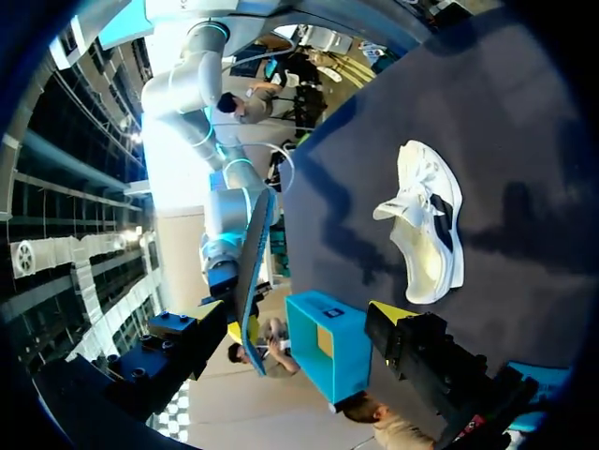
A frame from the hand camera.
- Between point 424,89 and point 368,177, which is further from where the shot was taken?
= point 368,177
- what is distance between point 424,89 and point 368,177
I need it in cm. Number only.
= 27.7
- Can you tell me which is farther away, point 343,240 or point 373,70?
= point 373,70
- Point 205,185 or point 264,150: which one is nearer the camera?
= point 205,185
